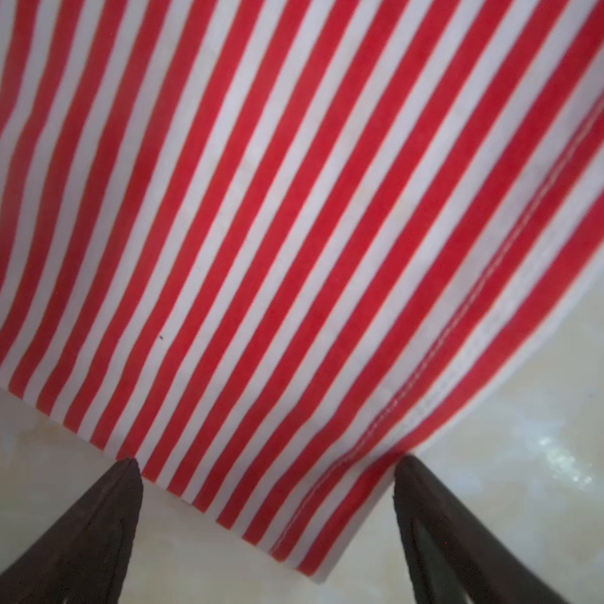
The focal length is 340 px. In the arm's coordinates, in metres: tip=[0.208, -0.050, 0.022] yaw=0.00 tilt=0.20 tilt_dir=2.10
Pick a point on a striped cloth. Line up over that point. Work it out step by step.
Striped cloth: at (243, 225)
Going straight down, the gripper lands at: (265, 449)
Gap right in the image ≈ -0.005 m
Gap up in the image ≈ 0.067 m
Image right, in the arm's axes = (cos(yaw), sin(yaw)) = (cos(0.00), sin(0.00)) = (1.000, 0.000)
Image up, in the arm's axes = (-sin(yaw), cos(yaw)) = (0.000, 1.000)
Move = gap right * image right + gap up * image up = -0.005 * (1.000, 0.000) + 0.067 * (0.000, 1.000) = (-0.005, 0.067) m
Target = tip + move = (0.208, -0.050) + (-0.005, 0.067) = (0.203, 0.017) m
Length of the move = sqrt((-0.005)^2 + 0.067^2) = 0.067 m
Lined up before moving (within 0.02 m)? 0.067 >= 0.02, so no
